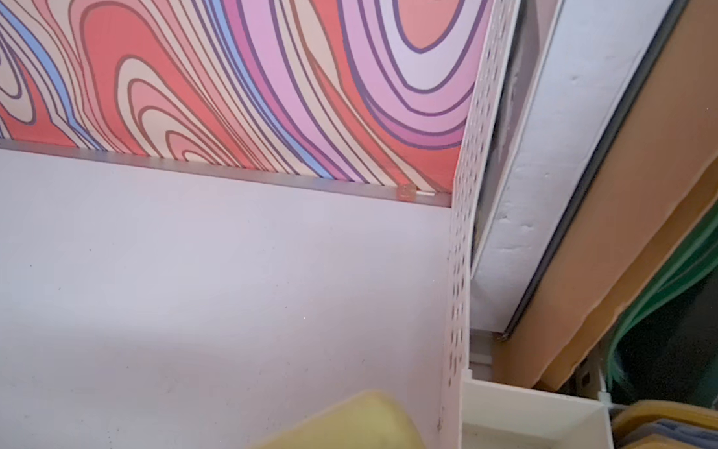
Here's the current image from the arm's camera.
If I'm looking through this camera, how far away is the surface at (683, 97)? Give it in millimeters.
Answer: Somewhere near 188 millimeters.
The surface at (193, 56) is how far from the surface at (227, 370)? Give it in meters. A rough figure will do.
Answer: 0.29 meters or so.
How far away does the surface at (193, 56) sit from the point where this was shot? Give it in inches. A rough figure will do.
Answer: 18 inches or so.
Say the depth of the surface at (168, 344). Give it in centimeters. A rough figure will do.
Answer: That's 37 centimeters.
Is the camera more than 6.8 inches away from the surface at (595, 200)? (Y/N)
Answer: Y.
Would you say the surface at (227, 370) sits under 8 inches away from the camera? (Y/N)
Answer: N.
